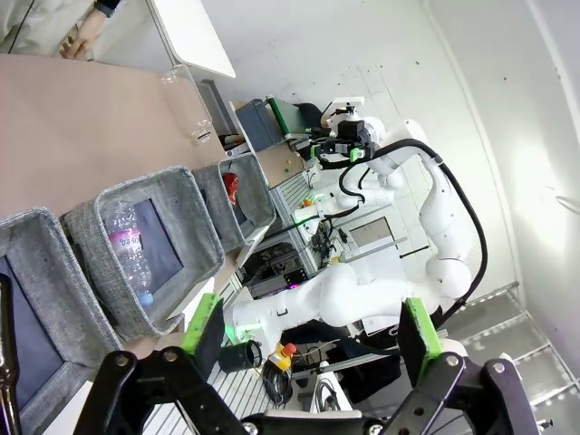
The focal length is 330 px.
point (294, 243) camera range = 2.05 m
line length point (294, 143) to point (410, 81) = 1.48 m
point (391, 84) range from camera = 2.90 m
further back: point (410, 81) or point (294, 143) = point (410, 81)
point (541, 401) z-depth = 1.81 m
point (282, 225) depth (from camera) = 2.03 m
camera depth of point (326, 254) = 2.32 m
